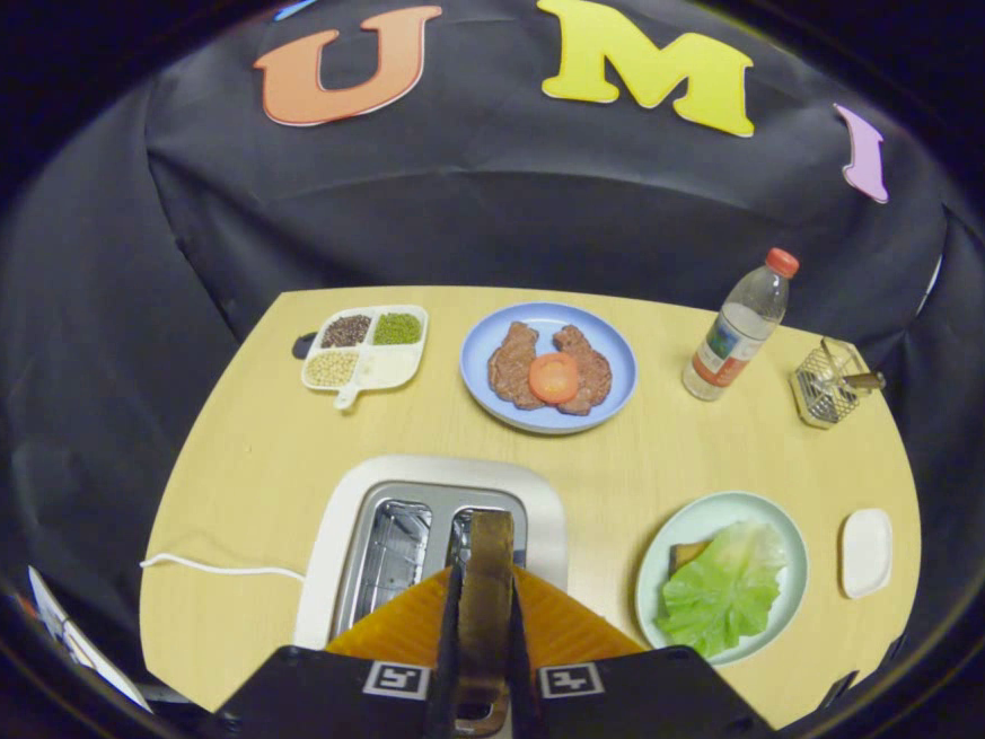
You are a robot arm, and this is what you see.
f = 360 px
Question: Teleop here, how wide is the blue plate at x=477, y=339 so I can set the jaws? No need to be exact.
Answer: 21 centimetres

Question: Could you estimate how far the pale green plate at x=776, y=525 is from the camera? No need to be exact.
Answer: 27 centimetres

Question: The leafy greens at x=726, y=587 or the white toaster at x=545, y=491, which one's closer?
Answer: The white toaster

